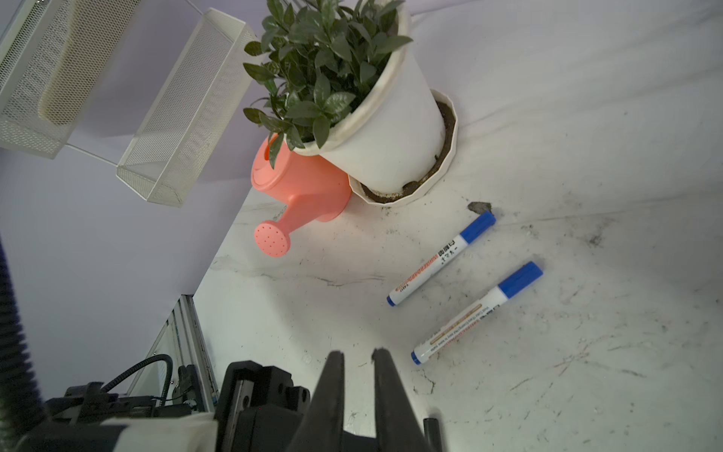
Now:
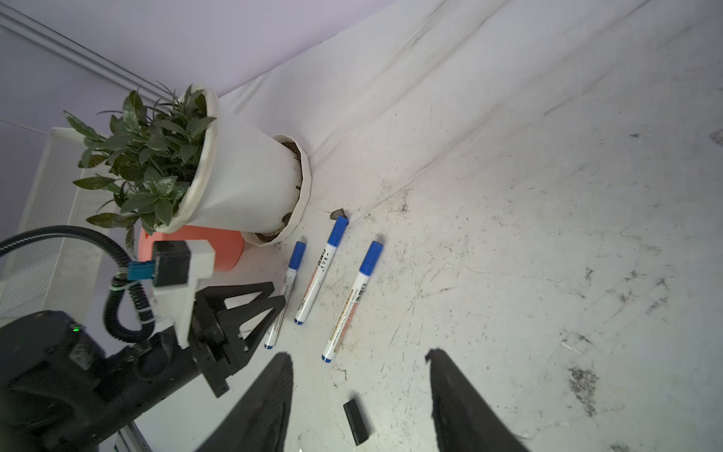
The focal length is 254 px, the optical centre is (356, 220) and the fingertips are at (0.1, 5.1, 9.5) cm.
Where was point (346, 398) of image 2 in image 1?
[426, 411]
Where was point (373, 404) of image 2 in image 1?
[461, 440]
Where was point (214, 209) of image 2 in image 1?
[356, 148]
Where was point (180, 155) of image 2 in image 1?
[353, 73]
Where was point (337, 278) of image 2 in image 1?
[455, 279]
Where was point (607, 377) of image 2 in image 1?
out of view
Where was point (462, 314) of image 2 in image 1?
[655, 420]
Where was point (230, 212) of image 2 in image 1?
[366, 157]
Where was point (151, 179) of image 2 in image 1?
[320, 89]
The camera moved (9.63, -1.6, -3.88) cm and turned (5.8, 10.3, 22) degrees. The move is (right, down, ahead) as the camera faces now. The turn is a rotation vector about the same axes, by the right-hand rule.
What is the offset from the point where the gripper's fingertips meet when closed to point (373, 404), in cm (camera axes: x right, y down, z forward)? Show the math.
Same point in image 1: (461, 440)
Lens distortion: small
Corrected for the turn = (461, 440) rotated by (-5.8, -10.3, -22) degrees = (496, 418)
Shift in x = 496 - 373 = 123 px
Pixels from centre = 496 - 356 = 140 px
Depth = (focal length * move right - pixels from centre * move ahead) / shift = (254 * 9.63 - 140 * (-3.88)) / 123 = (2446.02 - (-543.2)) / 123 = 2989.22 / 123 = 24.3 cm
Right of the camera ~ 1.6 cm
Down from the camera ~ 16.5 cm
Offset = (right, down, depth) - fingertips = (1.6, 16.5, 24.3) - (0.1, 5.1, 9.5) = (1.5, 11.4, 14.8) cm
Would closing now pinch that exact spot? no
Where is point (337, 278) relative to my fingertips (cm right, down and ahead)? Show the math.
Same point in image 1: (455, 279)
Lens distortion: small
Corrected for the turn = (455, 279) rotated by (-5.8, -10.3, -22) degrees = (427, 270)
Shift in x = 427 - 337 = 90 px
Pixels from centre = 427 - 356 = 71 px
Depth = (focal length * move right - pixels from centre * move ahead) / shift = (254 * 9.63 - 71 * (-3.88)) / 90 = (2446.02 - (-275.48)) / 90 = 2721.5 / 90 = 30.2 cm
Right of the camera ~ -2.3 cm
Down from the camera ~ 6.4 cm
Offset = (right, down, depth) - fingertips = (-2.3, 6.4, 30.2) - (0.1, 5.1, 9.5) = (-2.4, 1.3, 20.7) cm
Would closing now pinch that exact spot? no
